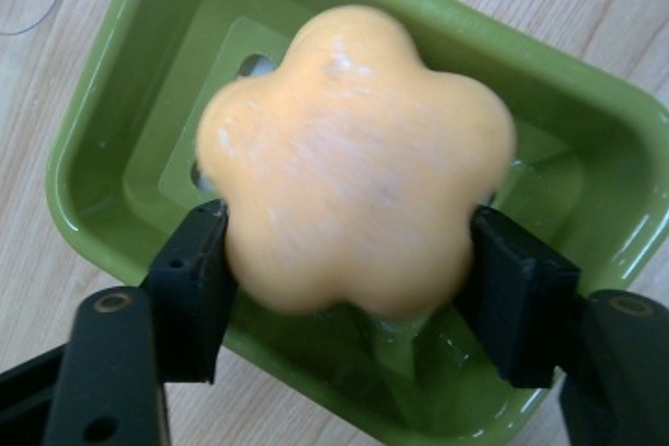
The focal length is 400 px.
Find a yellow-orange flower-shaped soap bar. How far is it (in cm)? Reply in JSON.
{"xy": [357, 157], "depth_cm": 7.3}
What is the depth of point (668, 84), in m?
0.104
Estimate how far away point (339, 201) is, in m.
0.073
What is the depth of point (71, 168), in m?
0.103
